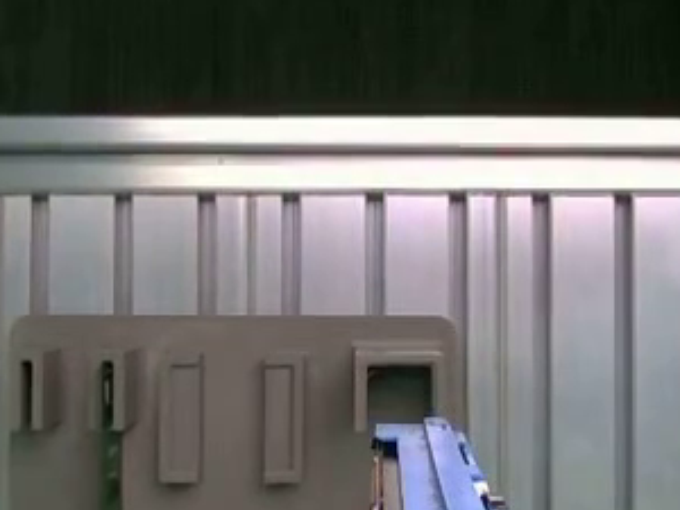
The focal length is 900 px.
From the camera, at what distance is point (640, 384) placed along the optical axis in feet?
1.390

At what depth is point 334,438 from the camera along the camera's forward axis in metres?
0.415

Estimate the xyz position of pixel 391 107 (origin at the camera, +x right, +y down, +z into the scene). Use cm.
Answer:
(7.2, -20.5, 125.0)

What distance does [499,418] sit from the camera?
1.394 ft

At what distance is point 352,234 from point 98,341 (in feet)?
0.418

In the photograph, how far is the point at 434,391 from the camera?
402 millimetres

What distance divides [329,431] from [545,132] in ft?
0.571

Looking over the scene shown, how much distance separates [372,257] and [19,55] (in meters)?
1.002

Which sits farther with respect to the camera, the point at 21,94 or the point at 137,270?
the point at 21,94

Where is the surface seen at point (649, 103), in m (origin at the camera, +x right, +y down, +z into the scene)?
(0.437, -0.214, 1.241)

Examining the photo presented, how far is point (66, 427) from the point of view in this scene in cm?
42.1

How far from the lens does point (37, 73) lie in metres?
1.270

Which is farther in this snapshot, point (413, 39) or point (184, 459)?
point (413, 39)

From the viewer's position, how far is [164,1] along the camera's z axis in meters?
1.265

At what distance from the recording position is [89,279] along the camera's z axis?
42.9 centimetres

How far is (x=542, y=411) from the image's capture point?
425 mm

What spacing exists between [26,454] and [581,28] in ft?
3.413

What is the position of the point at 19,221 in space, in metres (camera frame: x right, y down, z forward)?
(-0.151, -0.016, 0.431)

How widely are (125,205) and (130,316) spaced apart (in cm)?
5.3

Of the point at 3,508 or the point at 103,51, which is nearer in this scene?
the point at 3,508

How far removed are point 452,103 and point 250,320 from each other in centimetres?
88.6
